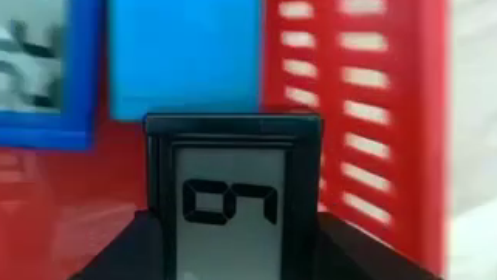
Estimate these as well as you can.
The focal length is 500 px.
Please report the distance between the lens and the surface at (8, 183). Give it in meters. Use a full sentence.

From the lens, the surface at (8, 183) is about 0.132 m away.

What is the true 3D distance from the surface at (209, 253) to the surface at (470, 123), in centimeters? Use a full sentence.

The 3D distance between the surface at (209, 253) and the surface at (470, 123) comes to 9.8 cm.

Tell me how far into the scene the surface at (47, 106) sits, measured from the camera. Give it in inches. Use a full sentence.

The surface at (47, 106) has a depth from the camera of 4.6 in.

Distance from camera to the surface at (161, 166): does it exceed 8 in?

no

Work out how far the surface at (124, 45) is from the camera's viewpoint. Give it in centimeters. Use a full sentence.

From the lens, the surface at (124, 45) is about 9.6 cm away.

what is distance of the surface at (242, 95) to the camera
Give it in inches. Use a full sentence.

The depth of the surface at (242, 95) is 4.1 in.

